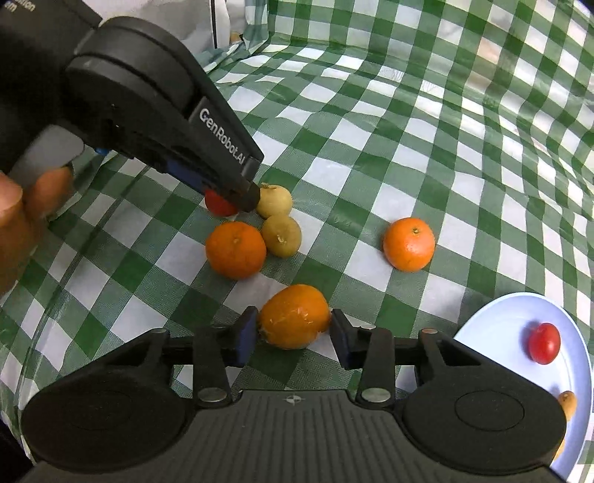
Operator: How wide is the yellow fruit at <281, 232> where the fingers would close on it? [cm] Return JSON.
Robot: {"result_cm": 2.6}
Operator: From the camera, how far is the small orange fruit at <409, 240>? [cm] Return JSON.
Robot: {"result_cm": 17.9}
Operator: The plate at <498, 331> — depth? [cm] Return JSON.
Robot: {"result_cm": 15.8}
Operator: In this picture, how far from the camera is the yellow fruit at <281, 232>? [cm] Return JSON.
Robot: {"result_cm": 18.1}
